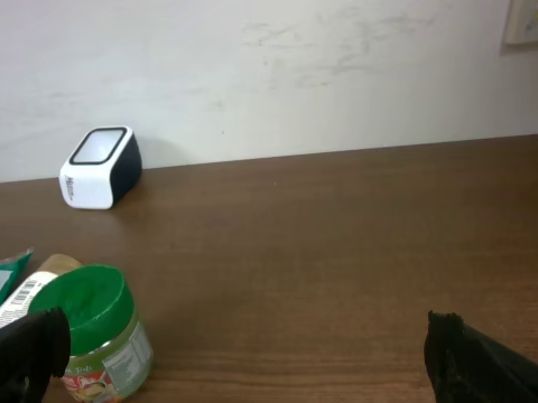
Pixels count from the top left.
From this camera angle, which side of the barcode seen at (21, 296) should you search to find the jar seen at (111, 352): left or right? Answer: Right
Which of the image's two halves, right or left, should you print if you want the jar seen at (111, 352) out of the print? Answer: Right
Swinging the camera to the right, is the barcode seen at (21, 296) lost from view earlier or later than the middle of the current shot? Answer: Earlier
